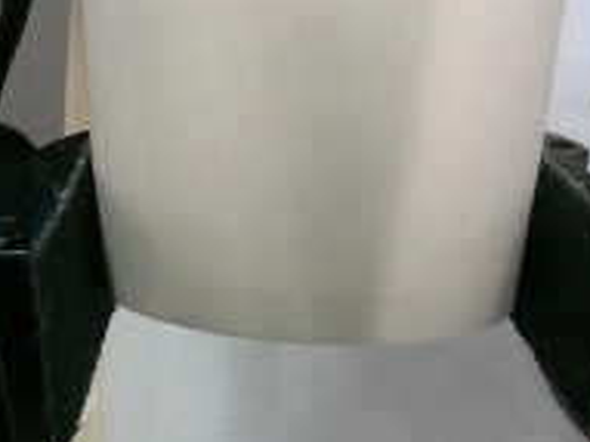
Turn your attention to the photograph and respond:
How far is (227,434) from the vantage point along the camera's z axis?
0.200 m

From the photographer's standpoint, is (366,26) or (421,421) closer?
(366,26)

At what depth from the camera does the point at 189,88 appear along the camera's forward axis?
2.88 inches

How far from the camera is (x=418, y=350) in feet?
0.709

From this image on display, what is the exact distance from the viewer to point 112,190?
0.084 meters

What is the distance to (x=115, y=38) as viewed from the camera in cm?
7.7

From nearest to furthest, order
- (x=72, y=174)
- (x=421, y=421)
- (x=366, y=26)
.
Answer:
(x=366, y=26) → (x=72, y=174) → (x=421, y=421)

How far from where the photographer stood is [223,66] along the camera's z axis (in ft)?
0.234

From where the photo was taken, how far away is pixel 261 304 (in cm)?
7.8

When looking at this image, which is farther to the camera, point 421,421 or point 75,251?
point 421,421

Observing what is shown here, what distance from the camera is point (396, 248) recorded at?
77mm

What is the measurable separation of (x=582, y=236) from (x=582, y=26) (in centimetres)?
24.3

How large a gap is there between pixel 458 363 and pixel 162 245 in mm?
156

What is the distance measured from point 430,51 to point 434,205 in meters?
0.017

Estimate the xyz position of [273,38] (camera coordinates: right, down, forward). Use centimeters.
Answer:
(-0.2, -1.9, 6.9)

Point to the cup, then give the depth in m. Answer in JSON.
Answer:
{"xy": [322, 94], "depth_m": 0.071}

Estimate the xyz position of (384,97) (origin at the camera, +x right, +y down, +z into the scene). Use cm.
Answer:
(0.9, -1.3, 7.2)
